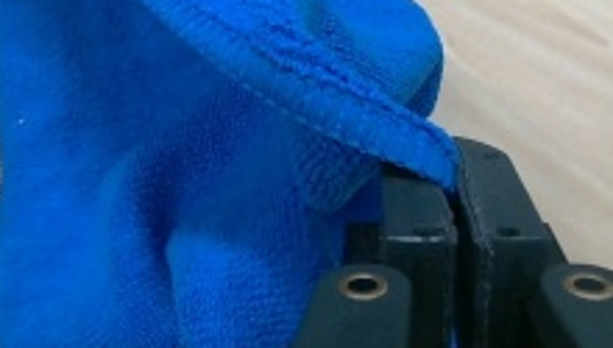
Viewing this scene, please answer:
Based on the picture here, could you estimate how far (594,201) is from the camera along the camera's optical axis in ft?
0.708

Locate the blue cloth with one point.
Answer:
(174, 162)

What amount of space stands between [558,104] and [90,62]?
191 millimetres

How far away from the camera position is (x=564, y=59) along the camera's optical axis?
26.2 centimetres

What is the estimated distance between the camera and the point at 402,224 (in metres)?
0.080

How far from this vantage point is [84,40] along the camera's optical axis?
249mm

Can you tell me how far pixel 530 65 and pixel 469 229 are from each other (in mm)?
205

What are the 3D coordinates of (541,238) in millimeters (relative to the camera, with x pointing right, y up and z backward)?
(29, -8, -73)

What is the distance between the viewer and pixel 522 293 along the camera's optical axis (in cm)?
7.3

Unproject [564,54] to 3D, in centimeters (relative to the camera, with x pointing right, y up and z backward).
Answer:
(11.9, 5.5, -26.4)

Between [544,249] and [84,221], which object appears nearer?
[544,249]

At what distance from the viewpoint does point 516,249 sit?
0.073m

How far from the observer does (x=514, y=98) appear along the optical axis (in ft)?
0.818

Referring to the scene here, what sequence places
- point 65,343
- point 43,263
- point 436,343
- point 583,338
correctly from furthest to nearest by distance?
point 43,263, point 65,343, point 436,343, point 583,338

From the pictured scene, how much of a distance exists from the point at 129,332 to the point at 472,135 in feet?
0.471

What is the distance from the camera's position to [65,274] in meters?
0.207

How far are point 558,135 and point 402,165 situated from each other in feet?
0.544

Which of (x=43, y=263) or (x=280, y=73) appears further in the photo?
(x=43, y=263)
